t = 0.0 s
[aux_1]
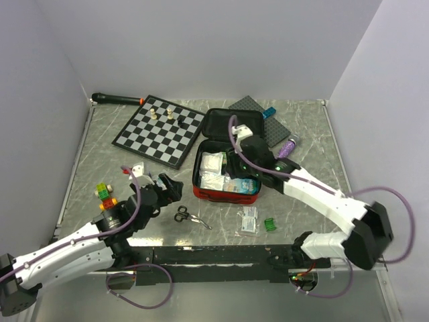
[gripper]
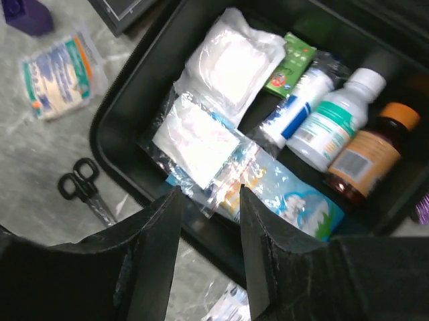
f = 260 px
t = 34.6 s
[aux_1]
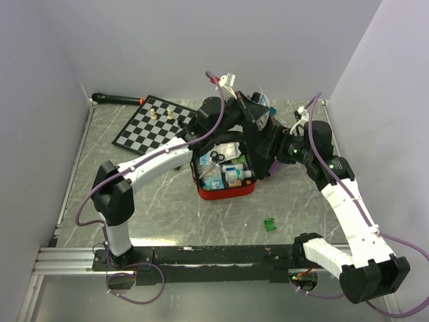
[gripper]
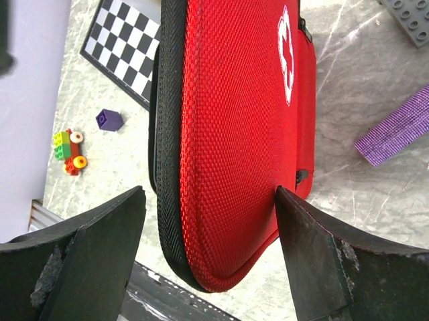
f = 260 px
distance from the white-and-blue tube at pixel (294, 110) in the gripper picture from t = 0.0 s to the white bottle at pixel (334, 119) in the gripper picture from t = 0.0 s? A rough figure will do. Straight line: 4 cm.
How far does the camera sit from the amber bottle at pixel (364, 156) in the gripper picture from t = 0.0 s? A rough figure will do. Around 23 cm.
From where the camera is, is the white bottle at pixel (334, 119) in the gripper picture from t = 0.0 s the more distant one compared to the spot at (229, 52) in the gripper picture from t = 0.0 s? No
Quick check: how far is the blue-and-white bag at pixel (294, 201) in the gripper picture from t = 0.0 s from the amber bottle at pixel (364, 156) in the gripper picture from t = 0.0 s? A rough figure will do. Looks like 8 cm.
